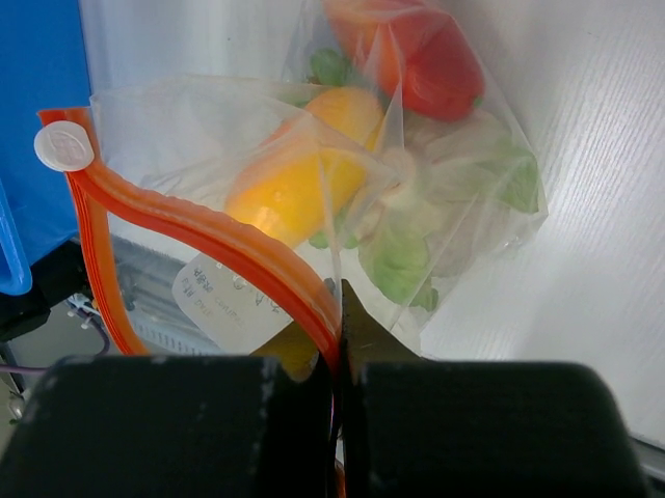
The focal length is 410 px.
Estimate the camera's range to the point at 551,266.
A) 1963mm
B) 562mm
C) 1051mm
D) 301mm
D
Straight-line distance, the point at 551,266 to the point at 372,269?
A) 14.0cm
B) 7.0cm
A
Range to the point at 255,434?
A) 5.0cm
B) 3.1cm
B
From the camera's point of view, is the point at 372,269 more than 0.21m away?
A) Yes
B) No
A
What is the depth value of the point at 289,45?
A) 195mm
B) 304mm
B
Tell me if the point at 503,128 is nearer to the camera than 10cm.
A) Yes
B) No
B
